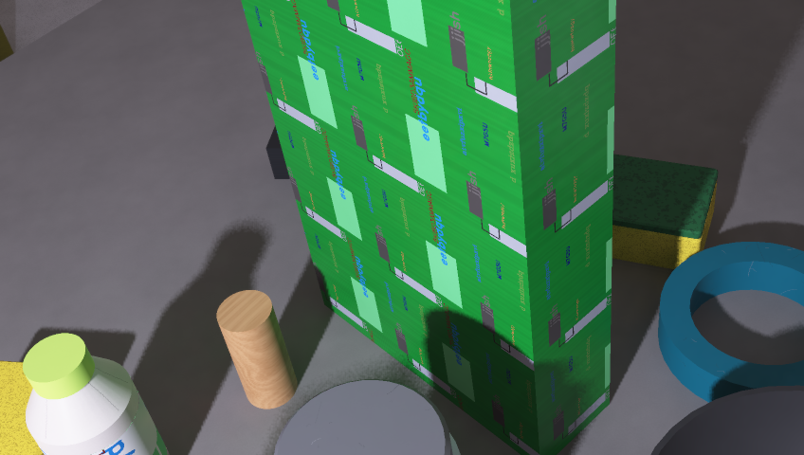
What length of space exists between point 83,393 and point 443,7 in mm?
257

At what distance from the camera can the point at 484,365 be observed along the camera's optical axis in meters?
0.495

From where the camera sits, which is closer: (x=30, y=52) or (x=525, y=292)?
(x=525, y=292)

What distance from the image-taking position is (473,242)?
0.434 meters

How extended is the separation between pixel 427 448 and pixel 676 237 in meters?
0.269

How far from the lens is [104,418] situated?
47.6 centimetres

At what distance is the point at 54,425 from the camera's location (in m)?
0.471

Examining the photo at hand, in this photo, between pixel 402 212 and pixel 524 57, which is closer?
pixel 524 57

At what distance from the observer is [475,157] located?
0.396m

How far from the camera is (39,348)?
475mm

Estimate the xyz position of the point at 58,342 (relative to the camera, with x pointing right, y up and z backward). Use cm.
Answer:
(-16.5, -5.5, -47.6)

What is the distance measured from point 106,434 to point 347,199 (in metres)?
0.165

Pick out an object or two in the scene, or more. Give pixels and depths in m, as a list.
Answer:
- bottle (85, 403): 0.471 m

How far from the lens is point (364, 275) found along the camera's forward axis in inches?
21.52

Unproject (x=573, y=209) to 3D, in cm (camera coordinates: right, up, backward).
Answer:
(7.2, 0.7, -41.7)

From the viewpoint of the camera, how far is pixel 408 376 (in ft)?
1.873

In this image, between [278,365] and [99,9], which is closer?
[278,365]

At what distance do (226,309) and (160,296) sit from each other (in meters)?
0.128
